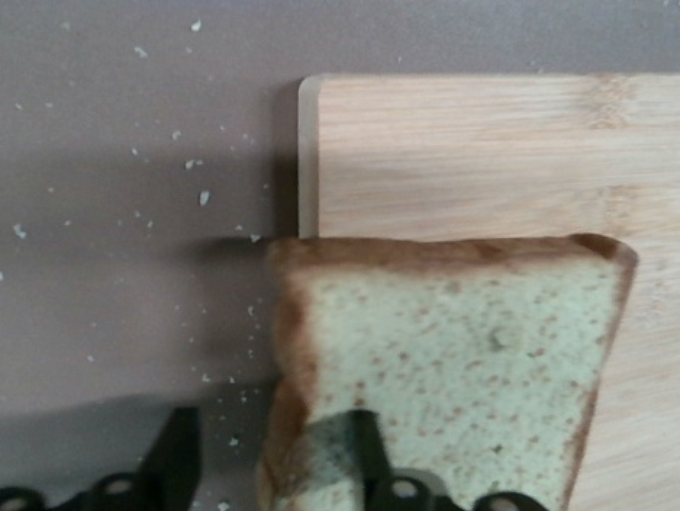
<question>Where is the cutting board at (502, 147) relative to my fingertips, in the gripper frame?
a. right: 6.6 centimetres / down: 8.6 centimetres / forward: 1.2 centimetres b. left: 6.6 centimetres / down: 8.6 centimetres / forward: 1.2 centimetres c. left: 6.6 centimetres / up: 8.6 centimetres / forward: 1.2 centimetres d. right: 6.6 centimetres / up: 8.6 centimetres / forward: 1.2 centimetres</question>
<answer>d</answer>
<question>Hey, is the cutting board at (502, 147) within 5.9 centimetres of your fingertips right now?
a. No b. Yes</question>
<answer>a</answer>
